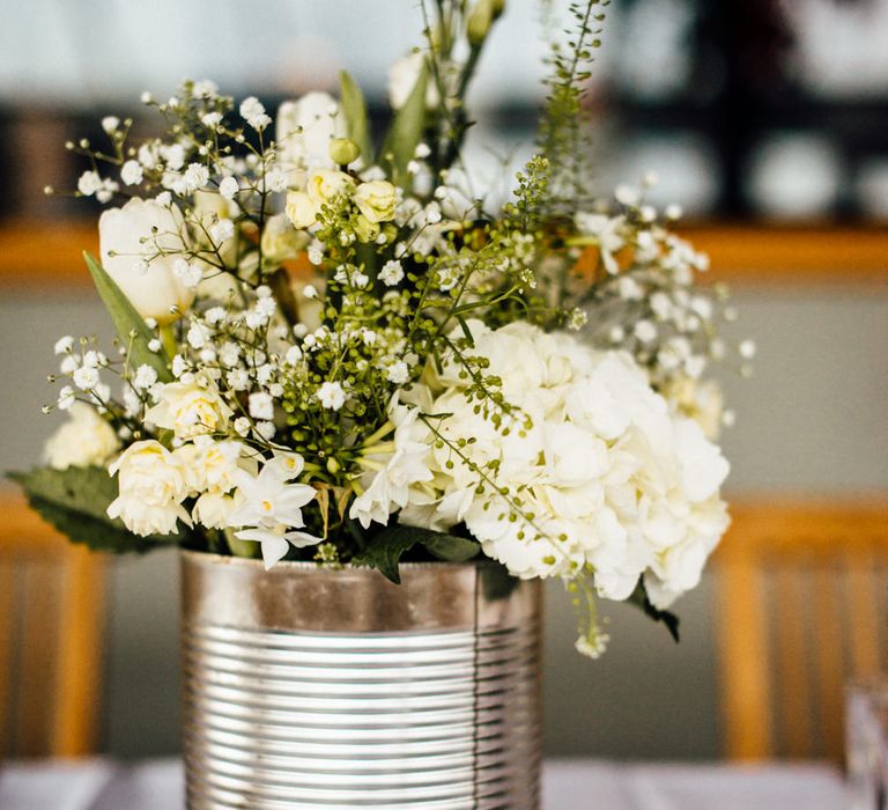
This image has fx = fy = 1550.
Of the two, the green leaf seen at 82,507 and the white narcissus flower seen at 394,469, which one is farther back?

the green leaf

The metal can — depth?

around 65.0 cm

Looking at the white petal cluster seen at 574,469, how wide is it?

around 13.5 cm

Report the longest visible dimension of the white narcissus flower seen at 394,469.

around 5.2 cm

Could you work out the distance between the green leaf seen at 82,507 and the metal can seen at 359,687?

around 16.7 cm

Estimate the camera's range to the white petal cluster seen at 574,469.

around 63.9 cm

